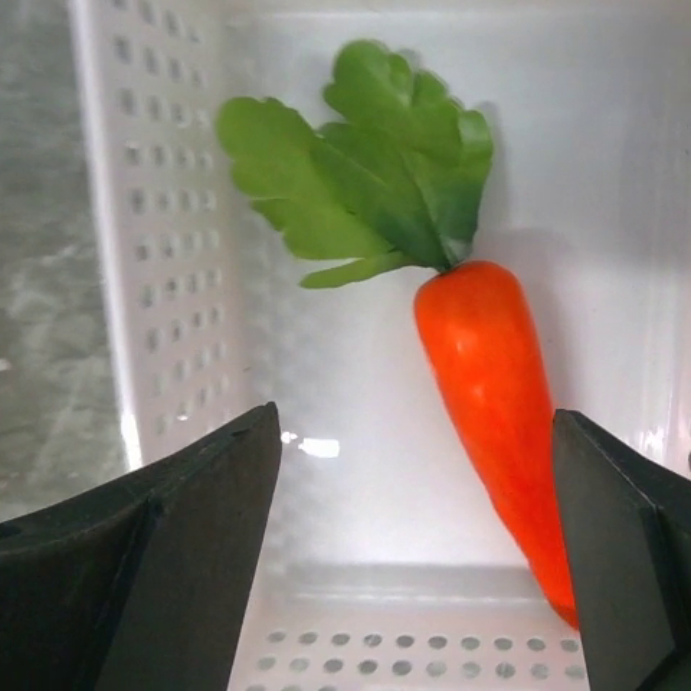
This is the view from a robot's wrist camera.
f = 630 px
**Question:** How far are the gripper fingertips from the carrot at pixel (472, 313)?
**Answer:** 86 millimetres

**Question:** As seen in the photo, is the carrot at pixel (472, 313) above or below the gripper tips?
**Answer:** above

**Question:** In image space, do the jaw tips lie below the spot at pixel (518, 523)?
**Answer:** no

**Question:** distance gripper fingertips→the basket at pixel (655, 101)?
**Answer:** 175 millimetres

